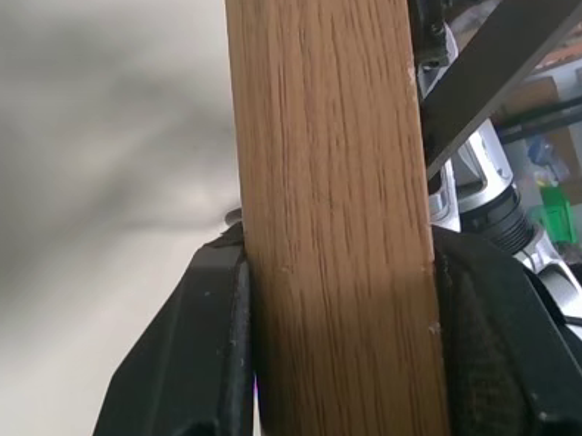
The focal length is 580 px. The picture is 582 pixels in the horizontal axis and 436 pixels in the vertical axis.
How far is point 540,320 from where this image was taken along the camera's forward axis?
0.218 ft

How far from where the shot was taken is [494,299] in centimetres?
6.9

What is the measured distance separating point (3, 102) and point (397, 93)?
21.4 centimetres

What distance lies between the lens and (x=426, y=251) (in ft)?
0.262

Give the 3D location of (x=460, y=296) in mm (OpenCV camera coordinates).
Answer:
(22, 10, 75)

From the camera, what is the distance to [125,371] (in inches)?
2.59

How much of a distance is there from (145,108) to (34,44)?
75mm

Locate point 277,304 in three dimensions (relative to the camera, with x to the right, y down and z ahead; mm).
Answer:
(-2, 12, 79)

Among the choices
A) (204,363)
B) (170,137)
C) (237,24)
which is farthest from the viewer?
(170,137)

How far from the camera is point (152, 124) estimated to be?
1.088ft

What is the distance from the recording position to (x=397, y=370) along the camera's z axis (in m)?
0.078

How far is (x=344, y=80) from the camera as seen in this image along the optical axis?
0.083 m

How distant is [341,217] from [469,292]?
1.9 cm

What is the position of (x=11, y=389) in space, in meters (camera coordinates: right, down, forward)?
(-0.104, 0.064, 0.216)

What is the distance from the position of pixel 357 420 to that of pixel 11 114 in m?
0.223

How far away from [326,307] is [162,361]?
0.024 meters

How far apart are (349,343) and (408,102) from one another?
0.035 metres

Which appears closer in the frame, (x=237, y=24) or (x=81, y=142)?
(x=237, y=24)

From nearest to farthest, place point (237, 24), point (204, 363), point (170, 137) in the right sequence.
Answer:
point (204, 363) < point (237, 24) < point (170, 137)

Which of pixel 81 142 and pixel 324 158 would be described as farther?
pixel 81 142

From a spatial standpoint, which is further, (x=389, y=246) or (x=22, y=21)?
(x=22, y=21)

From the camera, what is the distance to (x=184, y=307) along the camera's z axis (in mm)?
71

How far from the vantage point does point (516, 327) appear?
6.5 centimetres
